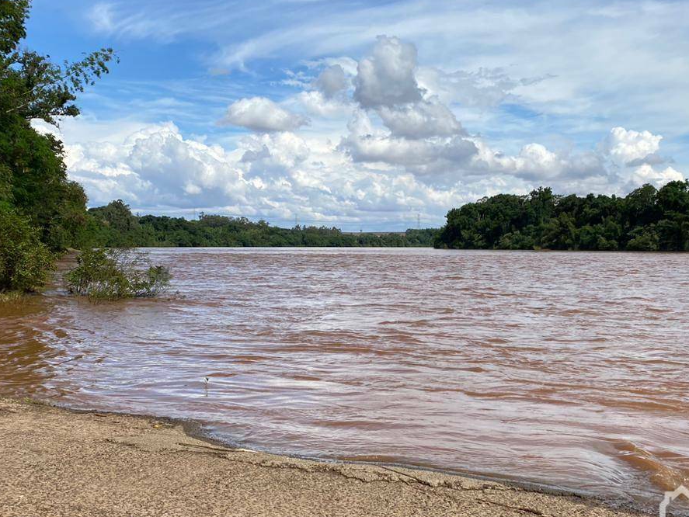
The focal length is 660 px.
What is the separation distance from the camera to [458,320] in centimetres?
1471

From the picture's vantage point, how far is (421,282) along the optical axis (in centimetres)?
2888

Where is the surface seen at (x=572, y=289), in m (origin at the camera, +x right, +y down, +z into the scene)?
(8.50, 1.17, 24.03)

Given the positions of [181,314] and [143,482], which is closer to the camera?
[143,482]

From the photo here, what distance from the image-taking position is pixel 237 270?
42807mm

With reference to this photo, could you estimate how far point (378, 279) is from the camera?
32.6 meters

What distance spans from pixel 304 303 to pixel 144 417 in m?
13.2

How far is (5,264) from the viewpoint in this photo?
60.9 feet

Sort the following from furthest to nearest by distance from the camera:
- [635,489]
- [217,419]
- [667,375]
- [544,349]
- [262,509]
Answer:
[544,349] > [667,375] > [217,419] > [635,489] > [262,509]

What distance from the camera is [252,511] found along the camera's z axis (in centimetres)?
351

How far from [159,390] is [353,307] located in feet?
33.8

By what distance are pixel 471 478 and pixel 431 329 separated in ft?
29.4

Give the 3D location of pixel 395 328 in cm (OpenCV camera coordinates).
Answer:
(106, 145, 1350)

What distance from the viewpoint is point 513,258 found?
67.1m

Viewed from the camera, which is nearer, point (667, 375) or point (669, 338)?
point (667, 375)

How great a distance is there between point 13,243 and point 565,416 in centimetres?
1662

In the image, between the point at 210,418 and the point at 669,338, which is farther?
the point at 669,338

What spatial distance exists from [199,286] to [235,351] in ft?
57.7

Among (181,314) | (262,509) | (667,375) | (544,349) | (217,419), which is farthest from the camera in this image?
(181,314)

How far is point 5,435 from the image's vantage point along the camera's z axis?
197 inches

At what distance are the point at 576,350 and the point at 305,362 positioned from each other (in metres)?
4.42

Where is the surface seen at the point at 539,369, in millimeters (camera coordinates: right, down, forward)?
(2718, 1543, 9033)

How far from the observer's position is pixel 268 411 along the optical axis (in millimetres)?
6790
